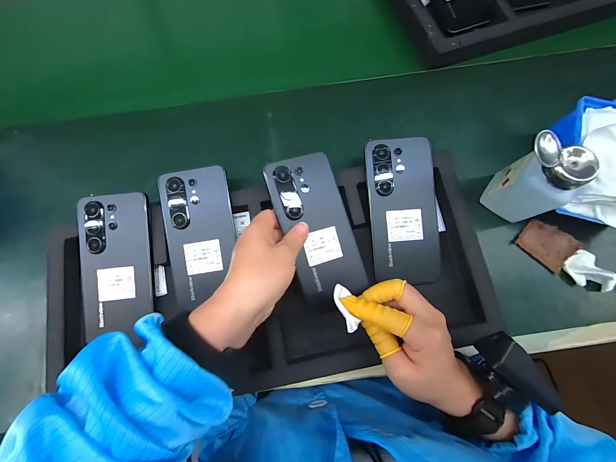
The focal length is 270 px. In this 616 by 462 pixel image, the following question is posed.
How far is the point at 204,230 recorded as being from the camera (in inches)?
12.32

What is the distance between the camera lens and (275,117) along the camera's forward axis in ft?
1.259

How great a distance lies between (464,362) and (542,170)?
8.03 inches

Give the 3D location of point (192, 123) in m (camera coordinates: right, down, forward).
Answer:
(-0.164, -0.153, 0.387)

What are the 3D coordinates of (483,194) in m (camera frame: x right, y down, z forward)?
(0.222, -0.046, 0.345)

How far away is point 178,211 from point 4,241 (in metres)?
0.250

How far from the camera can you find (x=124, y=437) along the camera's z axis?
0.172 m

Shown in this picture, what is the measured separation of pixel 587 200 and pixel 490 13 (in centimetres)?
31.5

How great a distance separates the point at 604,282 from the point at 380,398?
0.963 feet

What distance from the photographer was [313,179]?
30.4 cm

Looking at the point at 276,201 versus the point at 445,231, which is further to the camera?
the point at 445,231

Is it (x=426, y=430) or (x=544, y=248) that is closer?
(x=426, y=430)

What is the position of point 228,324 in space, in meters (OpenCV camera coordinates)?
(-0.060, 0.071, 0.208)

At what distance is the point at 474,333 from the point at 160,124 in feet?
1.570

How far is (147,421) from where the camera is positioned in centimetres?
18.3

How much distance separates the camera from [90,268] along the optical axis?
310mm

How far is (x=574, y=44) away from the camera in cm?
42.8

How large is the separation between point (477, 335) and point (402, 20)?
1.557ft

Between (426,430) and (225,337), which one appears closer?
(225,337)

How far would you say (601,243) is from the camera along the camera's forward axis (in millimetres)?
353

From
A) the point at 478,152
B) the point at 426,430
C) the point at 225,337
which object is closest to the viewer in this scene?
the point at 225,337

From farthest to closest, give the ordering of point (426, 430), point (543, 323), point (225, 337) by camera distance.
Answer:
point (543, 323), point (426, 430), point (225, 337)

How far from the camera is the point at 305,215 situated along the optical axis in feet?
0.975
